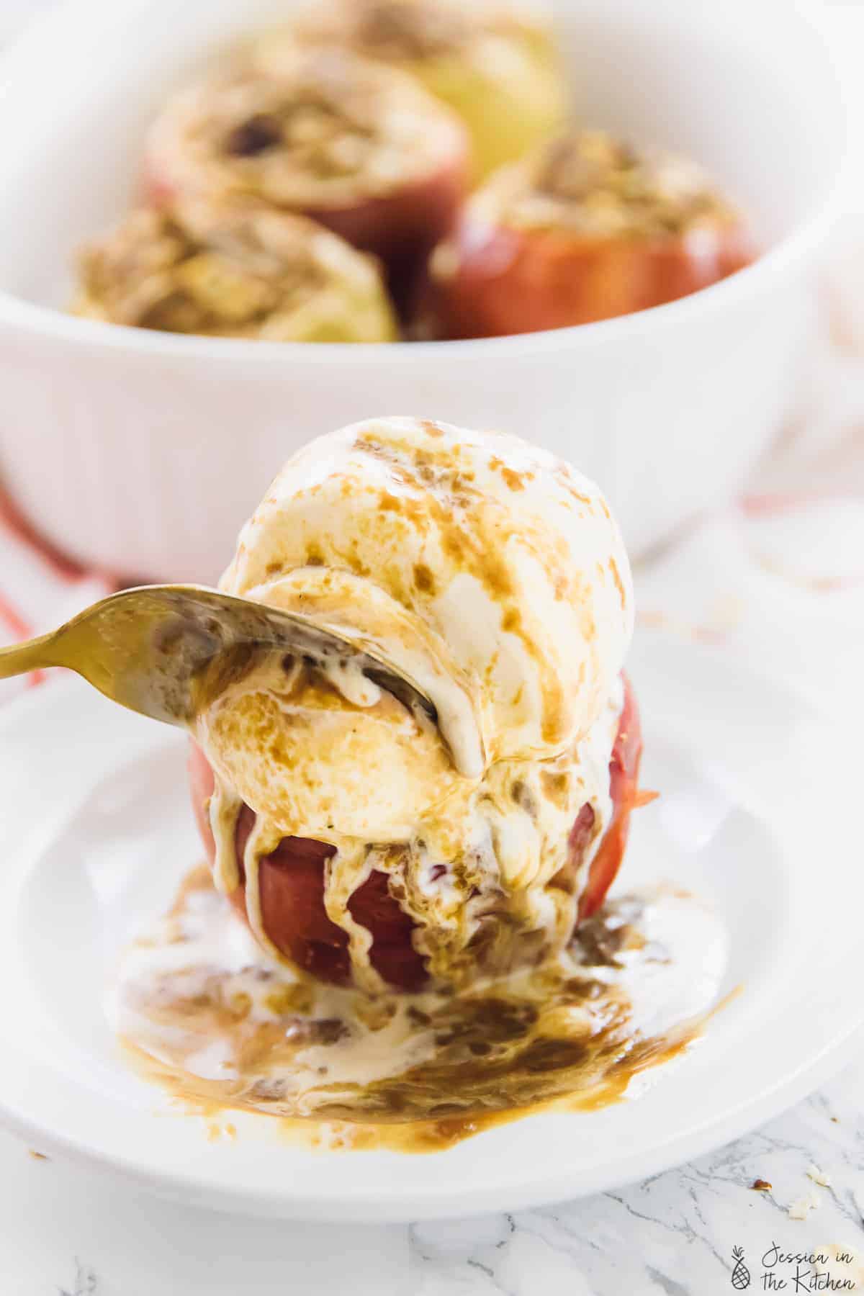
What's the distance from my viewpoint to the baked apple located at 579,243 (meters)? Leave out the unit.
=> 0.58
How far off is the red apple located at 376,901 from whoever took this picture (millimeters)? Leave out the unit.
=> 396
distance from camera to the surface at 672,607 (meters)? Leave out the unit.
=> 0.57
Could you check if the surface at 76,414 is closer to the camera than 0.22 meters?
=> nope
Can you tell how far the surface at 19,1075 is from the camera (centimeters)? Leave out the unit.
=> 37
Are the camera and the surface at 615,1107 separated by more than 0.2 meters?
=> yep
